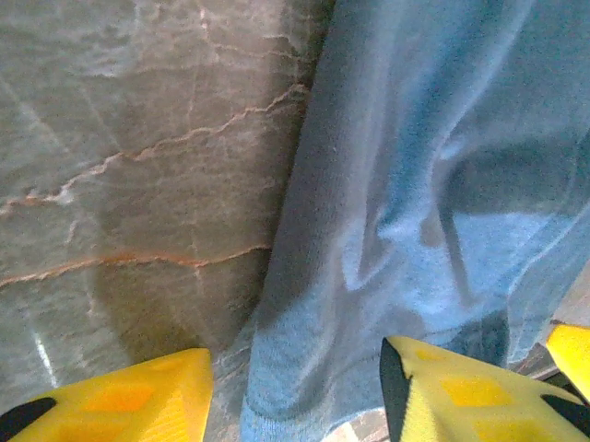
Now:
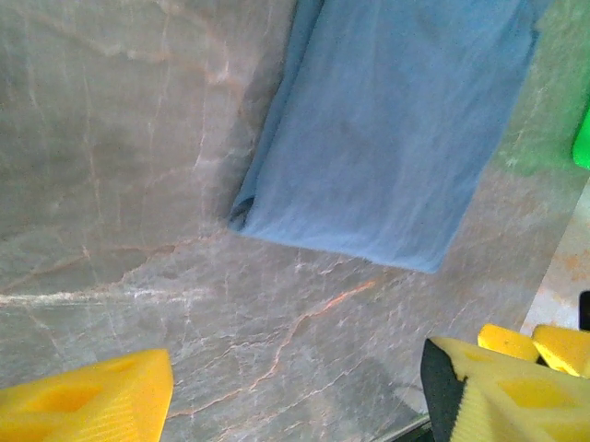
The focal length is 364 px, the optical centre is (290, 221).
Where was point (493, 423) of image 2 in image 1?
on the gripper
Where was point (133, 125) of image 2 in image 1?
out of view
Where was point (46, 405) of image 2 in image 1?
on the gripper
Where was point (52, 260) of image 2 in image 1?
out of view
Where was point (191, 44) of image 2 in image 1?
out of view
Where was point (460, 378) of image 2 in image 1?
on the gripper
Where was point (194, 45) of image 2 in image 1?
out of view
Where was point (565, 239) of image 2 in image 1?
out of view
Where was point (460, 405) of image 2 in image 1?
on the gripper
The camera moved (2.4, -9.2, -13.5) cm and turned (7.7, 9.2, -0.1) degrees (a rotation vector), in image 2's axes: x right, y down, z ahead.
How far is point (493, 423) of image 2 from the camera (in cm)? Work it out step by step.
Match in image 1: it moves with the camera, so can't triangulate
Estimated depth ≈ 6.2 cm
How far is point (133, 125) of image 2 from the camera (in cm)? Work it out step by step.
Match in image 1: out of view, so can't triangulate
Estimated depth ≈ 14.0 cm
